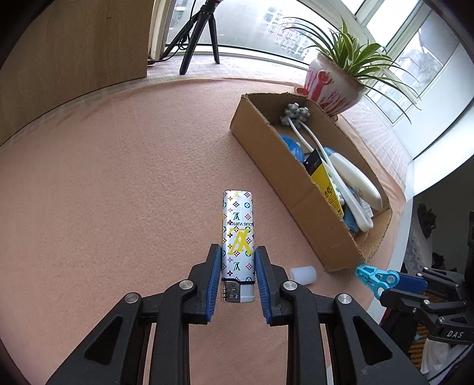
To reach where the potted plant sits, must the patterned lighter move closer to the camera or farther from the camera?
farther

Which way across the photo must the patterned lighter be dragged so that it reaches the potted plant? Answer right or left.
right

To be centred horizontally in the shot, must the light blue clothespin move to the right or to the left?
left

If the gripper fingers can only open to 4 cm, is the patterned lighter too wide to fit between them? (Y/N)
N

